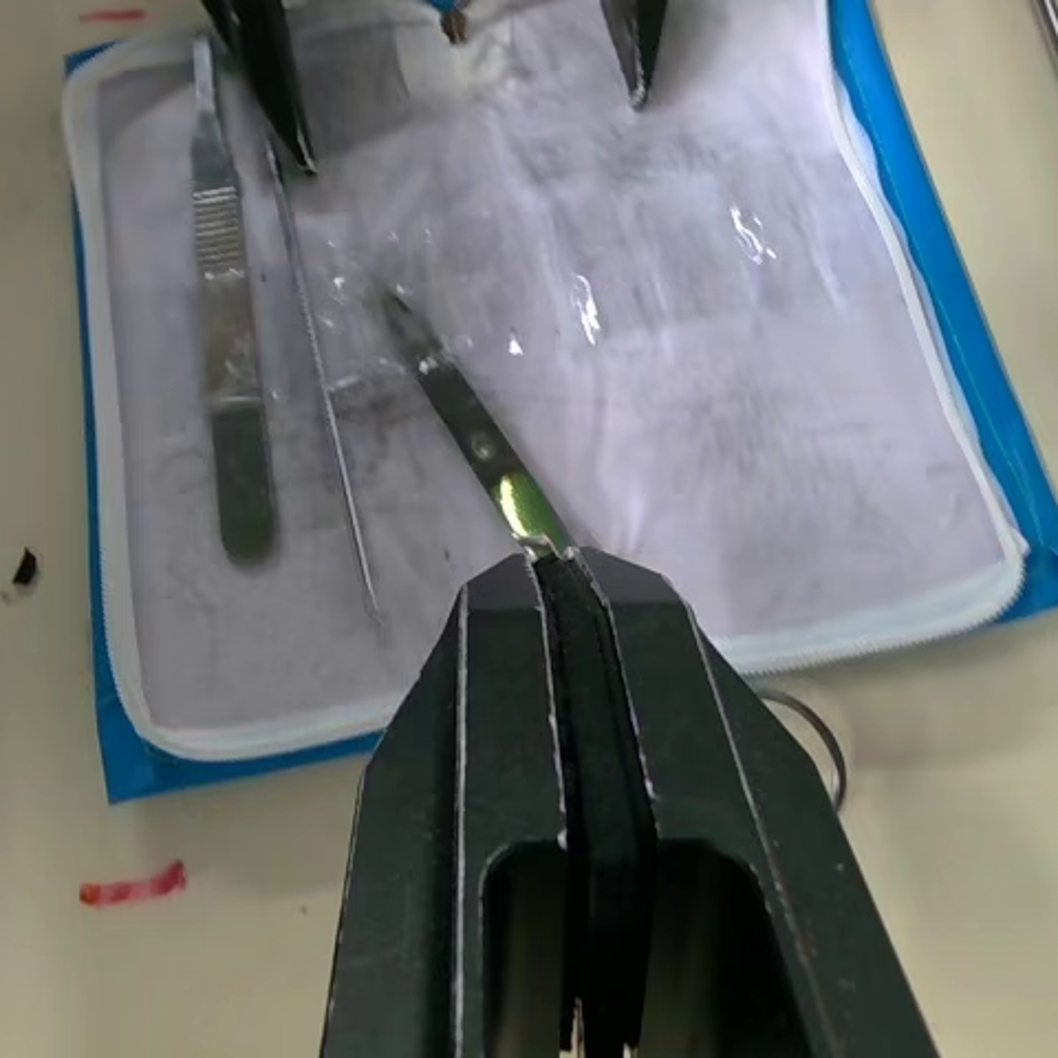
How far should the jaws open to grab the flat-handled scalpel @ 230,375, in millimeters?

12 millimeters

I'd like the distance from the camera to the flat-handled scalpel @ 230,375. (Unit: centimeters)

17.7 centimeters

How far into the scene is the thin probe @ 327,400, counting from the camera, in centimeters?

17.5 centimeters

